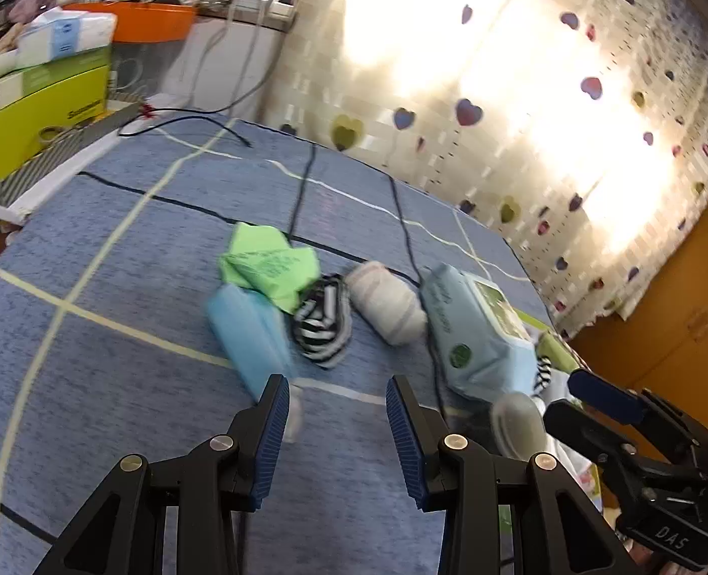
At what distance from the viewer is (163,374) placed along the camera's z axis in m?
0.170

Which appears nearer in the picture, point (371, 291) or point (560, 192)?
point (371, 291)

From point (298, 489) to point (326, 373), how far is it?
0.093m

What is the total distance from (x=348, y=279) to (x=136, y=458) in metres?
0.240

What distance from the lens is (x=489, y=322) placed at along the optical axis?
27.1 centimetres

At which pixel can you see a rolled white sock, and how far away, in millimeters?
[390,302], 271 millimeters

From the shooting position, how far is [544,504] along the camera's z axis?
0.158ft

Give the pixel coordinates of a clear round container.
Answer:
[513, 423]

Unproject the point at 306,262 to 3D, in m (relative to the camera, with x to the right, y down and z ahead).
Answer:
(-0.044, -0.024, 0.287)

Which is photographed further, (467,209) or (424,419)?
(467,209)

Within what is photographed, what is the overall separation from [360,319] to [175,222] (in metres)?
0.203

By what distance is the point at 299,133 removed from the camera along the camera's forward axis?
546 millimetres

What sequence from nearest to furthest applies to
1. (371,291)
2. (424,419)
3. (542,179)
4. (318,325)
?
1. (424,419)
2. (318,325)
3. (371,291)
4. (542,179)

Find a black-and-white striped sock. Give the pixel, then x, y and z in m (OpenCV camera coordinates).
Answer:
[324,322], at (-0.023, 0.027, 0.236)

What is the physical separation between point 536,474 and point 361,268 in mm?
238

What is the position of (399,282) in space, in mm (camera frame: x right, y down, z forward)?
(42, -5, 286)

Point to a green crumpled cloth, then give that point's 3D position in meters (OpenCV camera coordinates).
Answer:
[269, 267], at (-0.074, -0.018, 0.264)

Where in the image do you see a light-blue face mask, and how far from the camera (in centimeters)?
(249, 337), 19.5 centimeters

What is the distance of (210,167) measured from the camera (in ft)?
1.136

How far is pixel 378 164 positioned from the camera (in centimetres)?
59.4

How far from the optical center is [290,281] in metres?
0.265

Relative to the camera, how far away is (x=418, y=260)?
417 millimetres
